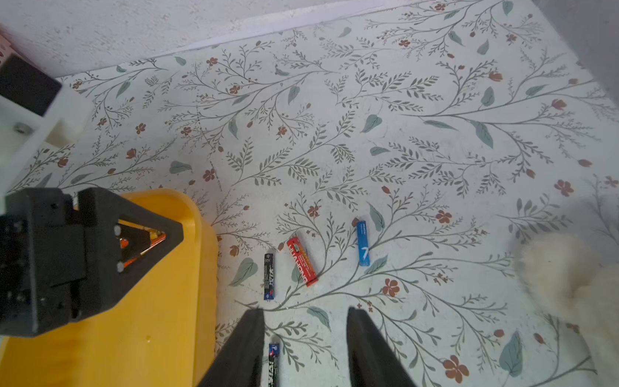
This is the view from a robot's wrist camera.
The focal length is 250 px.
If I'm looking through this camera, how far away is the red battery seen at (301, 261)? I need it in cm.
roughly 25.3 cm
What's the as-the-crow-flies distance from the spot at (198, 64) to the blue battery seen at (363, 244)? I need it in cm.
roughly 36.8 cm
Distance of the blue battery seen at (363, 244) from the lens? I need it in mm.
roughly 257 mm
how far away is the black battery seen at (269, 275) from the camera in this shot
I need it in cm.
roughly 25.6 cm
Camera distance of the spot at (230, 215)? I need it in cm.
roughly 29.3 cm
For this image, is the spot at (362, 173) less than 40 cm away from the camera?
yes
